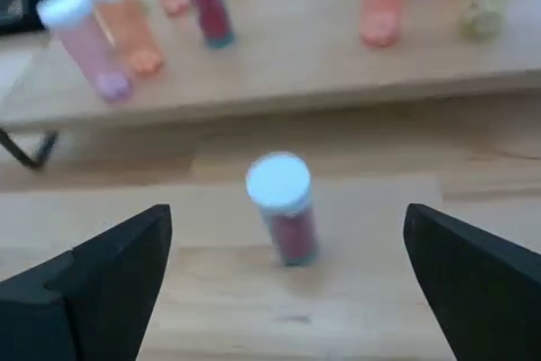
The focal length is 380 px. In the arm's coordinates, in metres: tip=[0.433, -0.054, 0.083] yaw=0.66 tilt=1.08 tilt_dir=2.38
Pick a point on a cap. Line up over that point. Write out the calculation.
Cap: pixel (277, 176)
Where the gripper would land: (321, 319)
Offset right in the image ≈ -0.007 m
Offset up in the image ≈ 0.041 m
Image right, in the arm's axes = (cos(yaw), sin(yaw)) = (cos(0.66), sin(0.66)) = (0.790, 0.613)
Image up, in the arm's axes = (-sin(yaw), cos(yaw)) = (-0.613, 0.790)
Move = offset right × image right + offset up × image up = -0.007 × (0.790, 0.613) + 0.041 × (-0.613, 0.790) = (-0.031, 0.028) m
Goal = tip + move = (0.433, -0.054) + (-0.031, 0.028) = (0.402, -0.026) m
Distance to move = √((-0.031)² + 0.028²) = 0.042 m
Lined up before moving (within 0.02 m)? 0.042 ≥ 0.02, so no
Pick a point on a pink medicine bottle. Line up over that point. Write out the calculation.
Pink medicine bottle: pixel (64, 7)
Where the gripper would land: (321, 319)
Offset right in the image ≈ -0.109 m
Offset up in the image ≈ 0.132 m
Image right, in the arm's axes = (cos(yaw), sin(yaw)) = (cos(0.66), sin(0.66)) = (0.790, 0.613)
Image up, in the arm's axes = (-sin(yaw), cos(yaw)) = (-0.613, 0.790)
Move = offset right × image right + offset up × image up = -0.109 × (0.790, 0.613) + 0.132 × (-0.613, 0.790) = (-0.167, 0.037) m
Goal = tip + move = (0.433, -0.054) + (-0.167, 0.037) = (0.266, -0.017) m
Distance to move = √((-0.167)² + 0.037²) = 0.171 m
Lined up before moving (within 0.02 m)? 0.171 ≥ 0.02, so no
